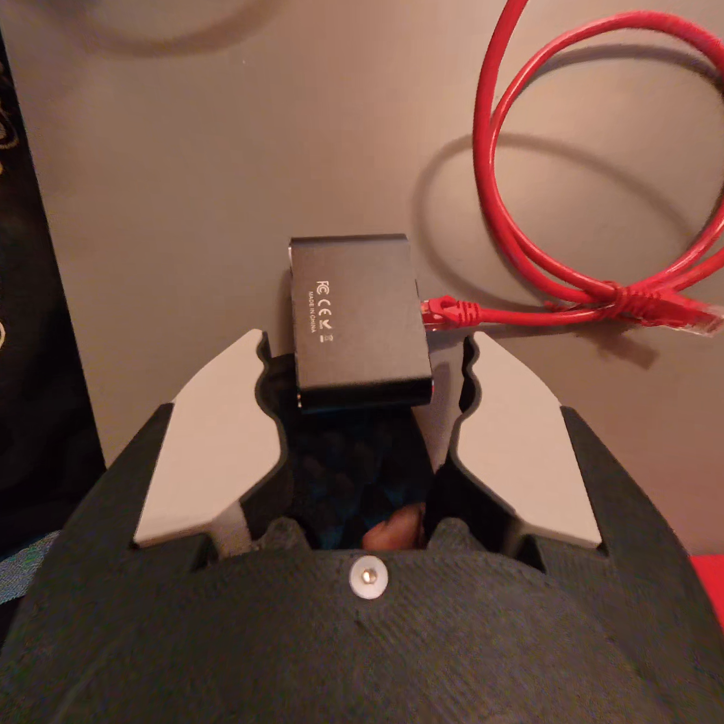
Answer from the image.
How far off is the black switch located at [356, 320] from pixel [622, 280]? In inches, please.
~5.3 inches

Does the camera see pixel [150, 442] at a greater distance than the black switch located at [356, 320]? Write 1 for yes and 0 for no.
0

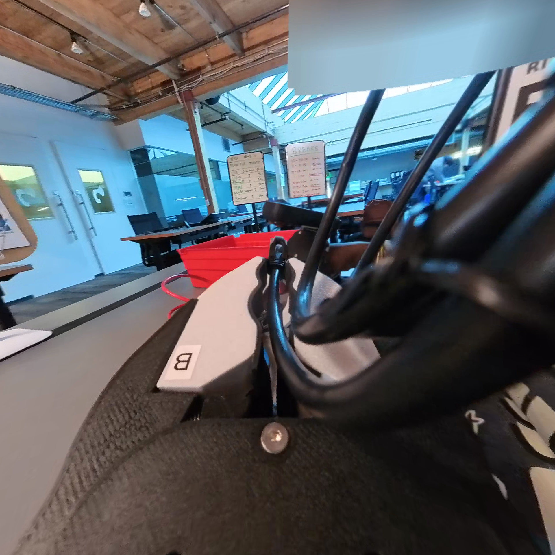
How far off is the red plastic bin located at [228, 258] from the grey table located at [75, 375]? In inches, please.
~12.0 inches

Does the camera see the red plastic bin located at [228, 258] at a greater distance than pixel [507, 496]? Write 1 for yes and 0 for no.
1

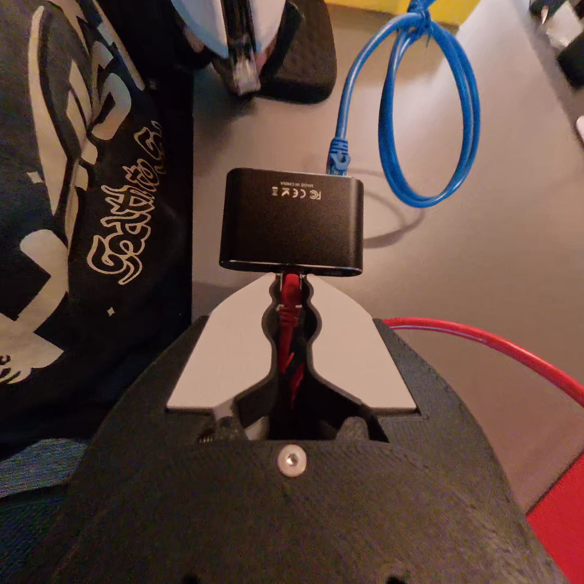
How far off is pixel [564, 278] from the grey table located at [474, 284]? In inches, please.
~5.3 inches

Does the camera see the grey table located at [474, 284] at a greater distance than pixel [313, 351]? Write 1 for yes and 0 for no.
1

